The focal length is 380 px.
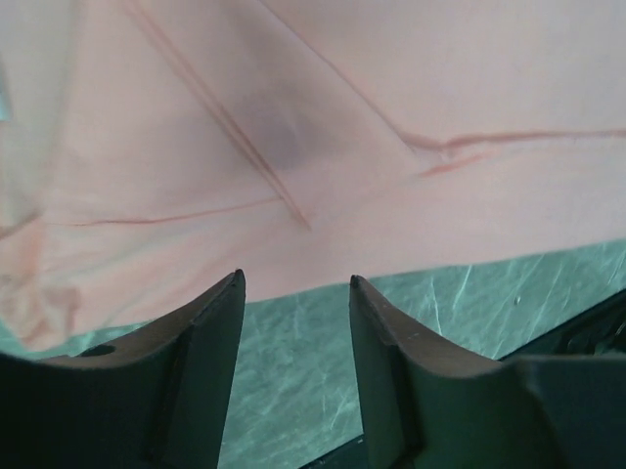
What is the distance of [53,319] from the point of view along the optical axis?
8.20 inches

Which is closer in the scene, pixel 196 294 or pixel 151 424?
pixel 151 424

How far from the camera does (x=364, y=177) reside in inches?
9.68

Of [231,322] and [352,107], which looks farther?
[352,107]

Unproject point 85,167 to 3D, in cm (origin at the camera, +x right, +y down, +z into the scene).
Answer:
(-10.9, -3.4, 18.4)

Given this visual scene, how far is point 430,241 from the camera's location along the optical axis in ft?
0.96

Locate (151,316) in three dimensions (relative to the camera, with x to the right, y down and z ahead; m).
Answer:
(-0.097, 0.048, 0.230)

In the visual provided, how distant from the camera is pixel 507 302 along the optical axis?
0.37 m

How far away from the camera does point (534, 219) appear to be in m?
0.33

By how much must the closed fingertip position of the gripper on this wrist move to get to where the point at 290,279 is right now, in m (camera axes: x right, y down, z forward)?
(-0.008, 0.011, 0.108)

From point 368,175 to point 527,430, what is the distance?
8.73 inches

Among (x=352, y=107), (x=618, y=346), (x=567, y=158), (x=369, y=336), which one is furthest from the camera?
(x=618, y=346)

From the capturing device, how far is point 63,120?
0.17 m

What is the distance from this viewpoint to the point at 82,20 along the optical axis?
0.526 ft

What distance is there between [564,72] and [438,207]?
0.434ft

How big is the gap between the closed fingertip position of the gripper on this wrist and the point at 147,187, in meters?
0.10

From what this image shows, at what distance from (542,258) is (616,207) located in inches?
3.75

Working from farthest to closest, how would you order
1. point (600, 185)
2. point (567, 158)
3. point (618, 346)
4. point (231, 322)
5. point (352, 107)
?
1. point (618, 346)
2. point (600, 185)
3. point (567, 158)
4. point (352, 107)
5. point (231, 322)

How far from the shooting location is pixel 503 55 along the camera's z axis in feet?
0.81

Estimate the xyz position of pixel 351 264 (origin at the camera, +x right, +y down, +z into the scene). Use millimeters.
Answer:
(28, 19, 272)

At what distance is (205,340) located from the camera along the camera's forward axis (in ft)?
0.31

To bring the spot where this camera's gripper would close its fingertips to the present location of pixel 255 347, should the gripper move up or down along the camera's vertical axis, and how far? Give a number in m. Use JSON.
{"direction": "down", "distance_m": 0.061}

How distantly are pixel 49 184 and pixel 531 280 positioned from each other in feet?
1.29

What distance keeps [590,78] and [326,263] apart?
244 millimetres

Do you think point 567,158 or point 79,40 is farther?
point 567,158

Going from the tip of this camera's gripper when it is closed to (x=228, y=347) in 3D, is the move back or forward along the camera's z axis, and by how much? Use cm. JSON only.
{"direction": "back", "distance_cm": 2.9}

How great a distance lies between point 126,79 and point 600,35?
31.6 cm
